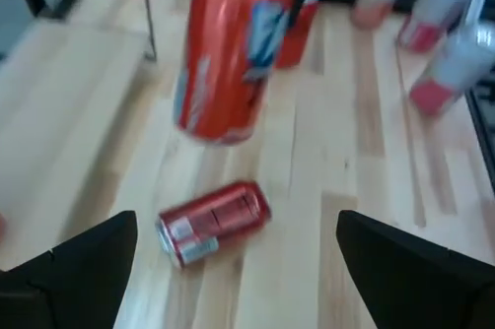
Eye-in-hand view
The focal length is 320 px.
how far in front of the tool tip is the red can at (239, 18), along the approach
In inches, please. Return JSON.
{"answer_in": 4.6}
